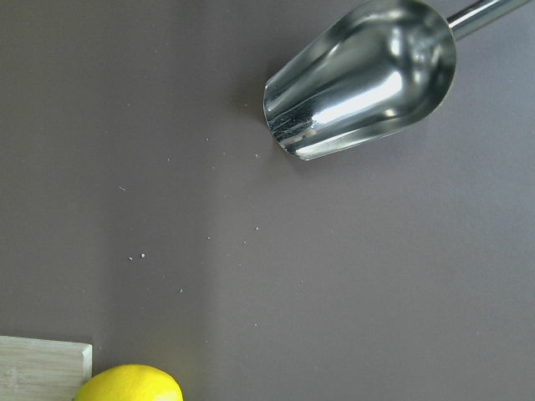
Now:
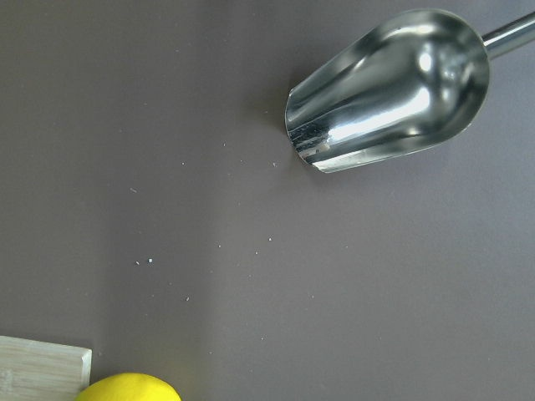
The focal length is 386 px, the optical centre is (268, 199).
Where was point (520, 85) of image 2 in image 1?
[492, 64]
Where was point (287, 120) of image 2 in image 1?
[267, 110]
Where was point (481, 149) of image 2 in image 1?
[457, 128]
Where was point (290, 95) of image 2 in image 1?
[267, 86]
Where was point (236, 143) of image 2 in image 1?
[218, 136]
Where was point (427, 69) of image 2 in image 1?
[398, 54]
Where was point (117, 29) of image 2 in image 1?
[97, 33]
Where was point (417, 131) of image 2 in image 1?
[394, 113]
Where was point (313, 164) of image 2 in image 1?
[294, 153]
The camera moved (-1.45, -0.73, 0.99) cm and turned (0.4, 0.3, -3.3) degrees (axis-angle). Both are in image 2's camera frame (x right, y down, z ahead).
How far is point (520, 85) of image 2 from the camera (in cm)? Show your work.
Match in image 1: (492, 64)
Lens distortion: small
With the camera's turn undone = (492, 64) rotated by (-0.4, -0.3, 3.3) degrees = (496, 80)
Disparity in x = 496 − 520 = -24 px
Pixels from centre = 496 − 268 = 228 px
Depth = (focal length × move right − pixels from centre × move ahead) / disparity = (386 × (-1.45) − 228 × 0.99) / (-24) = (-559.7 − 225.72) / (-24) = -785.42 / (-24) = 32.7 cm
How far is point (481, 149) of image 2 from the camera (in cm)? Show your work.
Match in image 1: (457, 128)
Lens distortion: small
With the camera's turn undone = (457, 128) rotated by (-0.4, -0.3, 3.3) degrees = (458, 142)
Disparity in x = 458 − 481 = -23 px
Pixels from centre = 458 − 268 = 190 px
Depth = (focal length × move right − pixels from centre × move ahead) / disparity = (386 × (-1.45) − 190 × 0.99) / (-23) = (-559.7 − 188.1) / (-23) = -747.8 / (-23) = 32.5 cm
